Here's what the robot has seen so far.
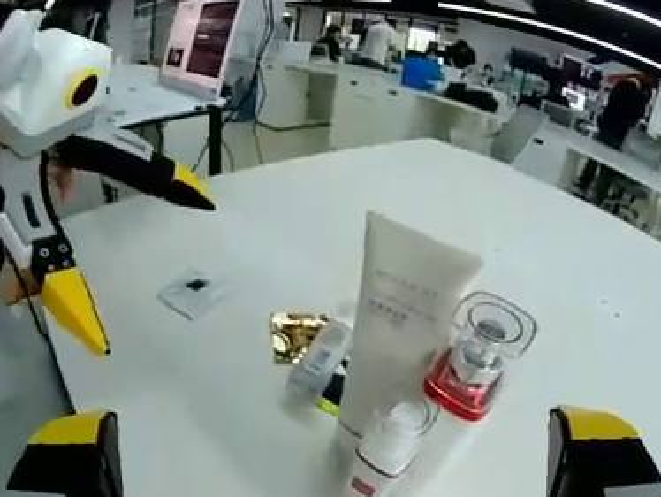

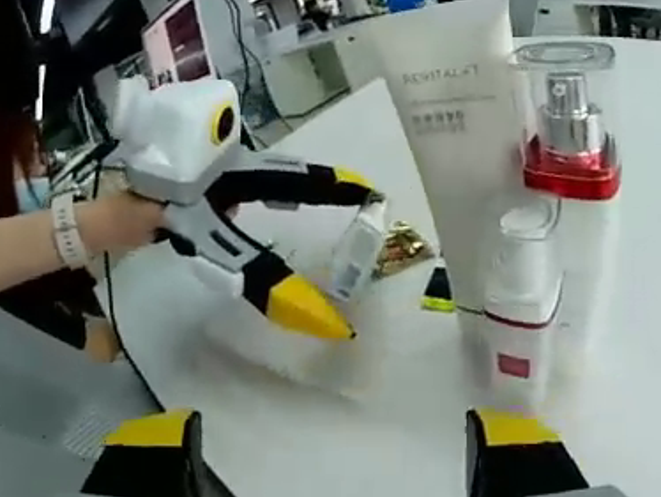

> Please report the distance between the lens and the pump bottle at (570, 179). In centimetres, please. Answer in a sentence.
From the look of it, the pump bottle at (570, 179) is 10.6 cm from the camera.
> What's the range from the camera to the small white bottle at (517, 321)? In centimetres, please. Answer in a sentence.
The small white bottle at (517, 321) has a depth from the camera of 12.2 cm.
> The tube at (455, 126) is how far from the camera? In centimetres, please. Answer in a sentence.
The tube at (455, 126) has a depth from the camera of 13.7 cm.
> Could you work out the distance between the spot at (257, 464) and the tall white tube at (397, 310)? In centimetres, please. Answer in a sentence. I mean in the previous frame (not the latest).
Measured in 3D, the distance from the spot at (257, 464) to the tall white tube at (397, 310) is 16.4 cm.
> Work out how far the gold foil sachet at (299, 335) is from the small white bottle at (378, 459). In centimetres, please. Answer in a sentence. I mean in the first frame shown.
The vector from the gold foil sachet at (299, 335) to the small white bottle at (378, 459) has a length of 20.3 cm.
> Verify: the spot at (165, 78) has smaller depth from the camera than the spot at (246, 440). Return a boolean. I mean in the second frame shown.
false
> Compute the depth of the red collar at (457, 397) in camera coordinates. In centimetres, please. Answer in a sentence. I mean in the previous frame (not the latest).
The range from the camera to the red collar at (457, 397) is 16.3 cm.
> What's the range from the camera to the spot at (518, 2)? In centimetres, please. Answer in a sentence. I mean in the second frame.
Seen from the camera, the spot at (518, 2) lies at a depth of 156.4 cm.
